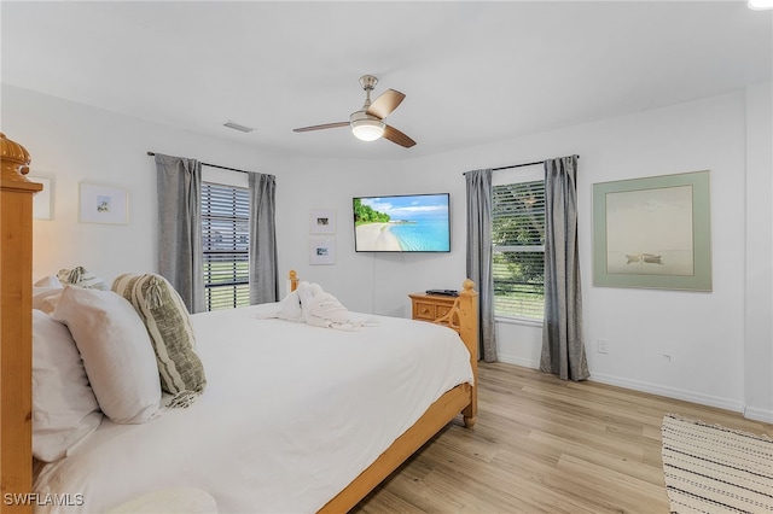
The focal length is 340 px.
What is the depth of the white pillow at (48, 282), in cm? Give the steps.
Edges: (33, 284), (62, 284)
True size ≈ 15.5 cm
Size in the image = 62 − 33 = 29 px
Depth = focal length × true size / size in the image = 340 × 15.5 / 29 = 181.7 cm
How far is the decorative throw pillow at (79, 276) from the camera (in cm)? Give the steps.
Edges: (56, 276), (105, 284)
True size ≈ 27.2 cm
Size in the image = √((105 − 56)² + (284 − 276)²) = 50 px
Depth = focal length × true size / size in the image = 340 × 27.2 / 50 = 185.0 cm
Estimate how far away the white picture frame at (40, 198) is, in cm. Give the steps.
Edges: (40, 175), (40, 220)
True size ≈ 35.4 cm
Size in the image = 220 − 175 = 45 px
Depth = focal length × true size / size in the image = 340 × 35.4 / 45 = 267.5 cm
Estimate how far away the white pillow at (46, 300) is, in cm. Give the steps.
Edges: (32, 298), (59, 298)
True size ≈ 10.9 cm
Size in the image = 59 − 32 = 27 px
Depth = focal length × true size / size in the image = 340 × 10.9 / 27 = 137.3 cm
